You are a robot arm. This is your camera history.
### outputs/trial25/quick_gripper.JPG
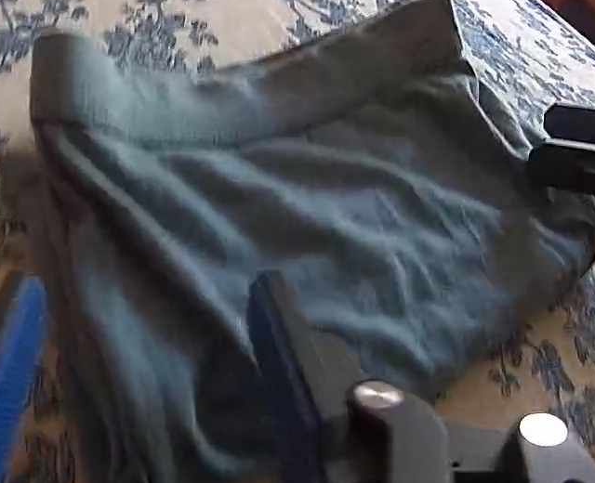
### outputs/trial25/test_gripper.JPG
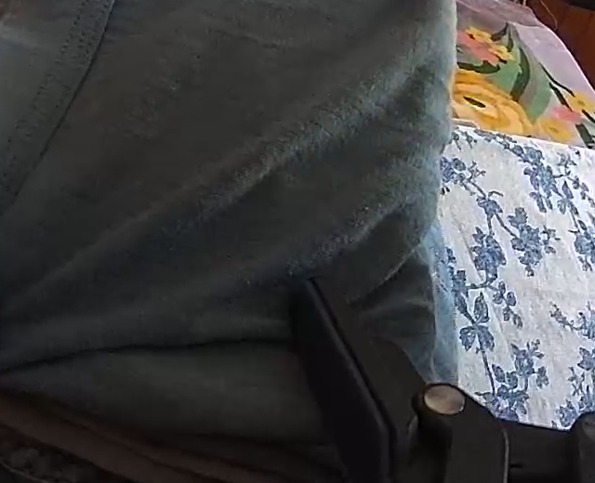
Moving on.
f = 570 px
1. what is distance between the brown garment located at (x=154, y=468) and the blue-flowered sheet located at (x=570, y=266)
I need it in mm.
298
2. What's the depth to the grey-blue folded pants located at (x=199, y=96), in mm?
125
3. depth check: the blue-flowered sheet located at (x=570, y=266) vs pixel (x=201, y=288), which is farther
blue-flowered sheet located at (x=570, y=266)
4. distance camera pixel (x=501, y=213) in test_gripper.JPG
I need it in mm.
340
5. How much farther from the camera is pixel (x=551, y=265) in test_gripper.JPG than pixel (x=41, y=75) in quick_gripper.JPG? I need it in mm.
179
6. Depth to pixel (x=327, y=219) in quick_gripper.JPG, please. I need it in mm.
178
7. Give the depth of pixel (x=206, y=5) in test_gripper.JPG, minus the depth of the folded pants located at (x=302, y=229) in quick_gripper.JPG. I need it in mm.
-38
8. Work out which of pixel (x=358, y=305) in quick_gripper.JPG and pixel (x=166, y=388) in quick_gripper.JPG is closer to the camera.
pixel (x=166, y=388) in quick_gripper.JPG
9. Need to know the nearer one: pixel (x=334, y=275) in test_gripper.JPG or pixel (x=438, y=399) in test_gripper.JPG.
pixel (x=438, y=399) in test_gripper.JPG
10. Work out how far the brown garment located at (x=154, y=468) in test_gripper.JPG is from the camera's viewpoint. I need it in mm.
108
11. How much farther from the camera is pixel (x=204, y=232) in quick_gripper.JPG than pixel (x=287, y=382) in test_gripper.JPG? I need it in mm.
51
